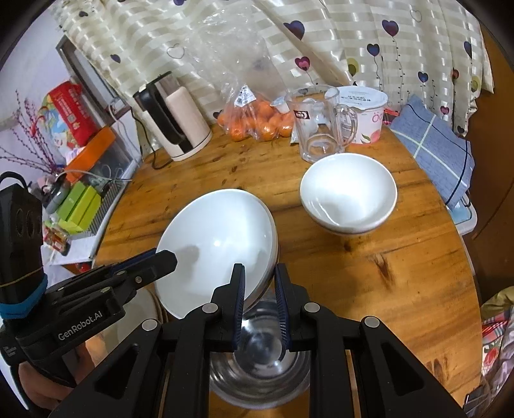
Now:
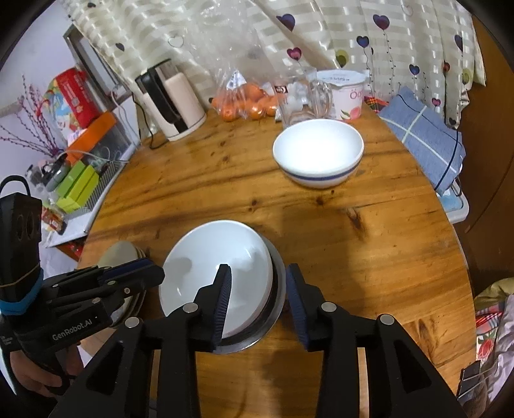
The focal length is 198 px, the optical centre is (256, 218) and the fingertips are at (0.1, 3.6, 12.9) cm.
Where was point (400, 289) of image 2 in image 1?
[420, 334]
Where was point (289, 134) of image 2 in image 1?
[316, 172]
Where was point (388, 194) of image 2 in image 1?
[413, 236]
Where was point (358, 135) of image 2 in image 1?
[389, 175]
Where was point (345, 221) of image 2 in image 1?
[373, 269]
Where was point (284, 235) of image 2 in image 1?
[311, 286]
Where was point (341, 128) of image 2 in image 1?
[371, 166]
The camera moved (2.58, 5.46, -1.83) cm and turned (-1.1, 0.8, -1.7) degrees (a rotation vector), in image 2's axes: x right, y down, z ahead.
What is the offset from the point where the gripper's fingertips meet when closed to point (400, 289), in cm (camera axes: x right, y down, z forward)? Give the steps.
Same point in image 1: (420, 334)
Lens distortion: too large to triangulate
Estimated depth ≈ 14.8 cm
Right of the camera ≈ 14.2 cm
Down from the camera ≈ 7.0 cm
Offset = (right, down, depth) - fingertips = (14.2, 7.0, 14.8) - (0.1, 3.6, 12.9) = (14.1, 3.4, 1.9) cm
If I closed now, would that point be between the fingertips? no
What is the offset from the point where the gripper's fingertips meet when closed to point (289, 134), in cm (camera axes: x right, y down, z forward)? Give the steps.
Same point in image 1: (316, 172)
Lens distortion: too large to triangulate
Estimated depth ≈ 24.6 cm
Right of the camera ≈ 4.4 cm
Down from the camera ≈ -11.3 cm
Offset = (right, down, depth) - fingertips = (4.4, -11.3, 24.6) - (0.1, 3.6, 12.9) = (4.3, -14.9, 11.7) cm
If I closed now, would that point be between the fingertips? no
